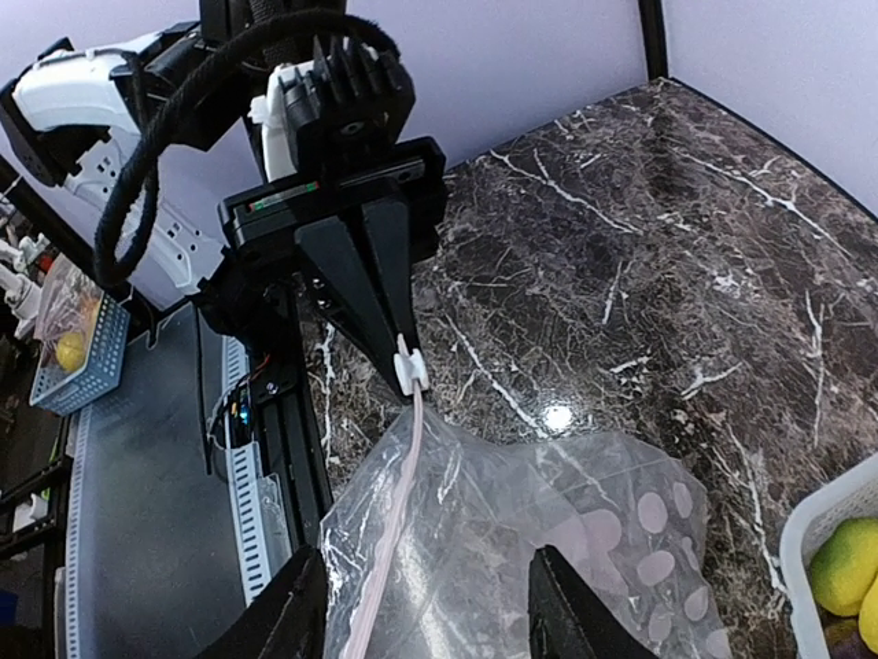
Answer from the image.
[INFO] the white basket at 815,521 alignment move from the gripper axis (centimeters; positive means right and up): [+23.6, -10.4]
[INFO] the white basket at 815,521 forward distance from tips along the gripper's pointing direction (centimeters): 7.0
